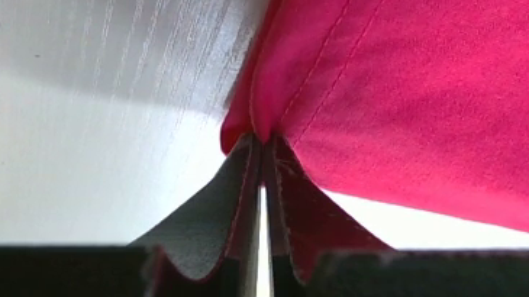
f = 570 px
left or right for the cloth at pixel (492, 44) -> Looks like right.
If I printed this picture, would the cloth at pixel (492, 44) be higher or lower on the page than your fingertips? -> The cloth at pixel (492, 44) is higher in the picture.
